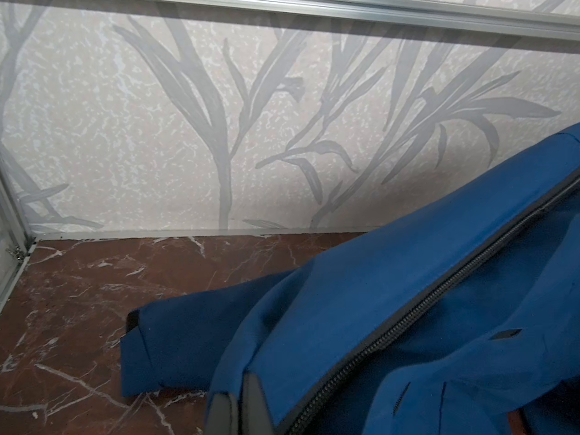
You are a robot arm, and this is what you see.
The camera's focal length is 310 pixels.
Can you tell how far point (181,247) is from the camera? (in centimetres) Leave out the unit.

56.2

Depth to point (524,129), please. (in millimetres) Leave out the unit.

709

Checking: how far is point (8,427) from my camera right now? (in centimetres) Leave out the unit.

30.2

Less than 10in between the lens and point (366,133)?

no

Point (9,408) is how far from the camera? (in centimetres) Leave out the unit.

31.3

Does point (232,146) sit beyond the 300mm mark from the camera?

yes

